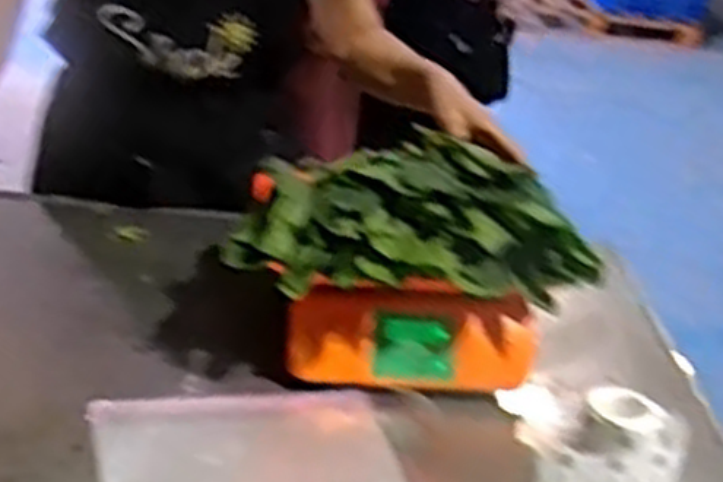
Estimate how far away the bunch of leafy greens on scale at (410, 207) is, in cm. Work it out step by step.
Edges: (220, 249), (603, 263)
Actual size ≈ 35.9 cm
Size in the image = sqrt((603 - 220)^2 + (263 - 249)^2) = 383 px
Focal length ≈ 1110 px
Depth = focal length * actual size / size in the image = 1110 * 35.9 / 383 = 104.0 cm
